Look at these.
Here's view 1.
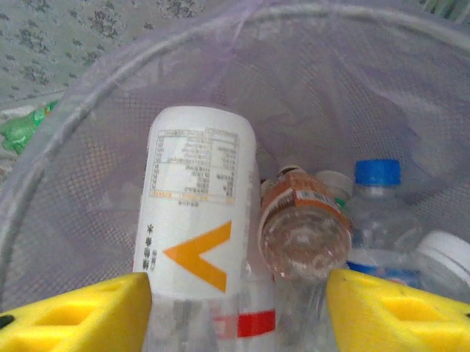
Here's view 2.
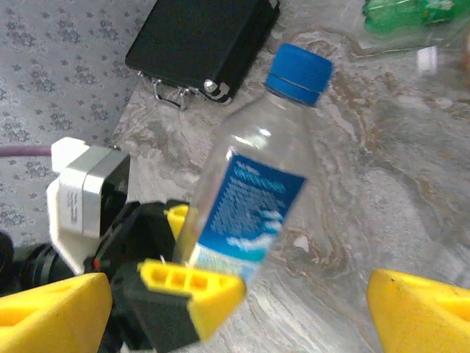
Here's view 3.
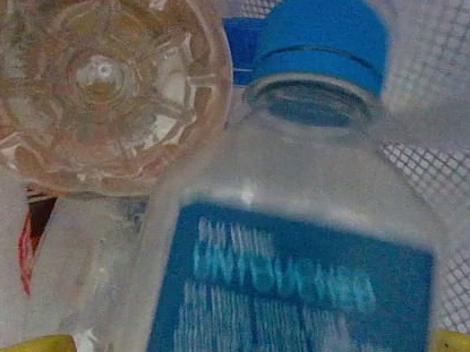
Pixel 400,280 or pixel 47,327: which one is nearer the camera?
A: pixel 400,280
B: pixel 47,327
A
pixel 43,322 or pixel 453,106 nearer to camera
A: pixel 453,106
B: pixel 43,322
B
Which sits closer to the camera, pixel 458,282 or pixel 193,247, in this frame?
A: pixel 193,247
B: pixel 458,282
A
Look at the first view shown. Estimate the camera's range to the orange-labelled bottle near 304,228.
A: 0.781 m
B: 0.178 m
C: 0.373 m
B
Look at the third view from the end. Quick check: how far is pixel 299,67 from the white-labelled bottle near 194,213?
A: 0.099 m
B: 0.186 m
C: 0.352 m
A
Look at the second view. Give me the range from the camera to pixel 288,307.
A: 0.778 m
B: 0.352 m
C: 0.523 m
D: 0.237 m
B
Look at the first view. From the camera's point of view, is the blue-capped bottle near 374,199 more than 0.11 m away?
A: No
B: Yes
B
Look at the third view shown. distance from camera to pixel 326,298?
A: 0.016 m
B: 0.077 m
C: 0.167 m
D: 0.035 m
B
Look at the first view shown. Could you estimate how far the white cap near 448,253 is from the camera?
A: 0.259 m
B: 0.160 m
B
